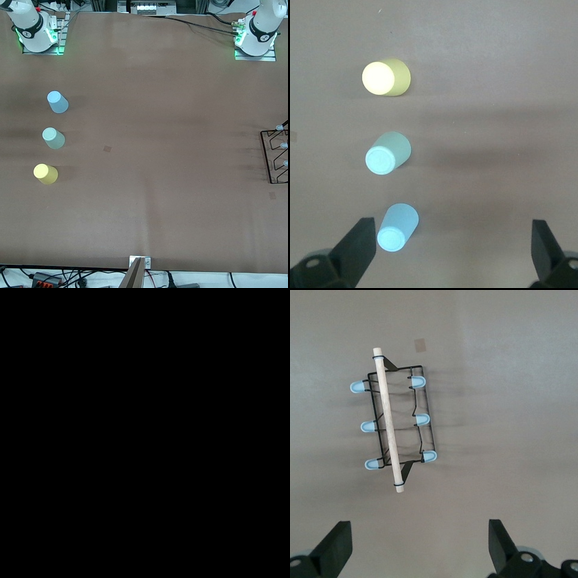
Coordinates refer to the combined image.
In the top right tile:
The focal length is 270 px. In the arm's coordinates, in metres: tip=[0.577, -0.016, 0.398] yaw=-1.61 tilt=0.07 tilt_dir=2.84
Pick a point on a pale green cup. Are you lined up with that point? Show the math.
Pale green cup: pixel (387, 153)
Spot straight below the gripper: (470, 122)
Offset right in the picture ≈ -0.148 m
Offset up in the picture ≈ -0.040 m
Picture right, in the arm's axes = (cos(yaw), sin(yaw)) = (cos(-1.61), sin(-1.61)) = (-0.039, -0.999)
Picture up, in the arm's axes = (-sin(yaw), cos(yaw)) = (0.999, -0.039)
Move = offset right × picture right + offset up × picture up = -0.148 × (-0.039, -0.999) + (-0.040) × (0.999, -0.039) = (-0.034, 0.149) m
Goal = tip + move = (0.577, -0.016) + (-0.034, 0.149) = (0.543, 0.133) m
Length of the move = √((-0.034)² + 0.149²) = 0.153 m
Lined up (within 0.02 m)? 0.153 ≥ 0.02, so no
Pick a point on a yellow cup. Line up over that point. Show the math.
Yellow cup: pixel (386, 78)
Spot straight below the gripper: (470, 122)
Offset right in the picture ≈ -0.140 m
Offset up in the picture ≈ 0.093 m
Picture right, in the arm's axes = (cos(yaw), sin(yaw)) = (cos(-1.61), sin(-1.61)) = (-0.039, -0.999)
Picture up, in the arm's axes = (-sin(yaw), cos(yaw)) = (0.999, -0.039)
Move = offset right × picture right + offset up × picture up = -0.140 × (-0.039, -0.999) + 0.093 × (0.999, -0.039) = (0.098, 0.136) m
Goal = tip + move = (0.577, -0.016) + (0.098, 0.136) = (0.675, 0.120) m
Length of the move = √(0.098² + 0.136²) = 0.168 m
Already lined up (within 0.02 m)? 0.168 ≥ 0.02, so no
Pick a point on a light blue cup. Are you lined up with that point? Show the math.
Light blue cup: pixel (398, 226)
Spot straight below the gripper: (470, 122)
Offset right in the picture ≈ -0.145 m
Offset up in the picture ≈ -0.197 m
Picture right, in the arm's axes = (cos(yaw), sin(yaw)) = (cos(-1.61), sin(-1.61)) = (-0.039, -0.999)
Picture up, in the arm's axes = (-sin(yaw), cos(yaw)) = (0.999, -0.039)
Move = offset right × picture right + offset up × picture up = -0.145 × (-0.039, -0.999) + (-0.197) × (0.999, -0.039) = (-0.191, 0.153) m
Goal = tip + move = (0.577, -0.016) + (-0.191, 0.153) = (0.386, 0.137) m
Length of the move = √((-0.191)² + 0.153²) = 0.245 m
Lined up (within 0.02 m)? 0.245 ≥ 0.02, so no
